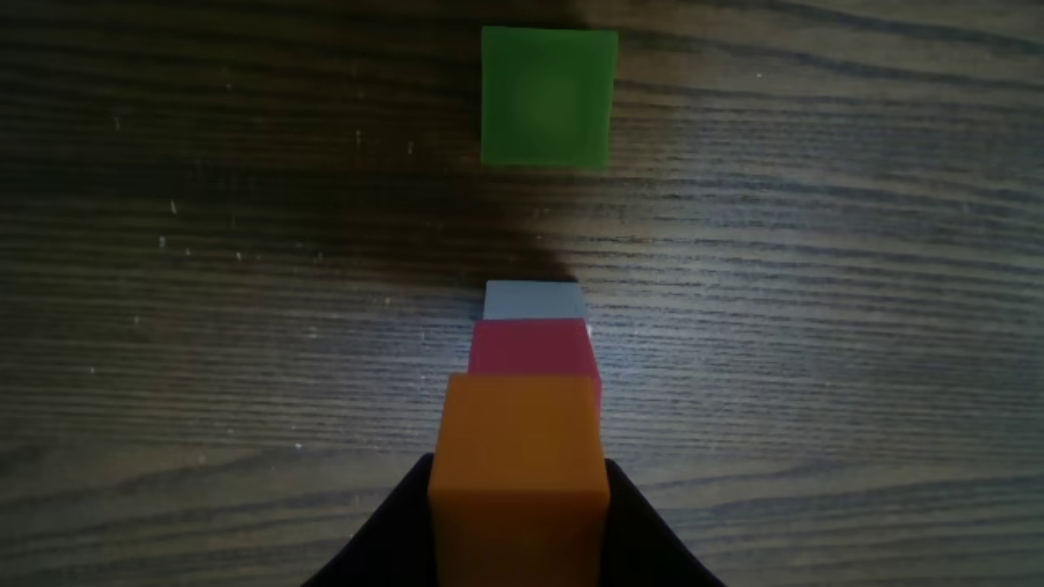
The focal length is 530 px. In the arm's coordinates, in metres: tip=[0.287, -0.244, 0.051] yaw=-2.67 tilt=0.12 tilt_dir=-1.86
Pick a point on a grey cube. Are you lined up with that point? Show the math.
Grey cube: at (534, 300)
Where the gripper would land: (511, 490)
Error right in the image ≈ 0.007 m
Error up in the image ≈ 0.016 m
Image right, in the arm's axes = (cos(yaw), sin(yaw)) = (cos(-2.67), sin(-2.67)) = (-0.891, -0.454)
Image up, in the arm's axes = (-sin(yaw), cos(yaw)) = (0.454, -0.891)
Move = error right × image right + error up × image up = 0.007 × (-0.891, -0.454) + 0.016 × (0.454, -0.891) = (0.001, -0.017) m
Target = tip + move = (0.287, -0.244) + (0.001, -0.017) = (0.288, -0.261) m
Length of the move = √(0.001² + (-0.017)²) = 0.017 m
Lined up (within 0.02 m)? 0.017 < 0.02, so yes
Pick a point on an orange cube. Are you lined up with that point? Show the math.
Orange cube: at (521, 465)
Where the gripper would land: (511, 490)
Error right in the image ≈ 0.001 m
Error up in the image ≈ 0.017 m
Image right, in the arm's axes = (cos(yaw), sin(yaw)) = (cos(-2.67), sin(-2.67)) = (-0.891, -0.454)
Image up, in the arm's axes = (-sin(yaw), cos(yaw)) = (0.454, -0.891)
Move = error right × image right + error up × image up = 0.001 × (-0.891, -0.454) + 0.017 × (0.454, -0.891) = (0.007, -0.016) m
Target = tip + move = (0.287, -0.244) + (0.007, -0.016) = (0.294, -0.260) m
Length of the move = √(0.007² + (-0.016)²) = 0.017 m
Lined up (within 0.02 m)? 0.017 < 0.02, so yes
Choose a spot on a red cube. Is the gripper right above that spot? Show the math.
Red cube: at (535, 349)
Where the gripper would land: (511, 490)
Error right in the image ≈ 0.005 m
Error up in the image ≈ 0.015 m
Image right, in the arm's axes = (cos(yaw), sin(yaw)) = (cos(-2.67), sin(-2.67)) = (-0.891, -0.454)
Image up, in the arm's axes = (-sin(yaw), cos(yaw)) = (0.454, -0.891)
Move = error right × image right + error up × image up = 0.005 × (-0.891, -0.454) + 0.015 × (0.454, -0.891) = (0.002, -0.016) m
Target = tip + move = (0.287, -0.244) + (0.002, -0.016) = (0.289, -0.260) m
Length of the move = √(0.002² + (-0.016)²) = 0.016 m
Lined up (within 0.02 m)? 0.016 < 0.02, so yes
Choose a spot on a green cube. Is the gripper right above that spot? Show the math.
Green cube: at (548, 95)
Where the gripper would land: (511, 490)
Error right in the image ≈ 0.008 m
Error up in the image ≈ 0.067 m
Image right, in the arm's axes = (cos(yaw), sin(yaw)) = (cos(-2.67), sin(-2.67)) = (-0.891, -0.454)
Image up, in the arm's axes = (-sin(yaw), cos(yaw)) = (0.454, -0.891)
Move = error right × image right + error up × image up = 0.008 × (-0.891, -0.454) + 0.067 × (0.454, -0.891) = (0.023, -0.063) m
Target = tip + move = (0.287, -0.244) + (0.023, -0.063) = (0.310, -0.307) m
Length of the move = √(0.023² + (-0.063)²) = 0.067 m
Lined up (within 0.02 m)? 0.067 ≥ 0.02, so no
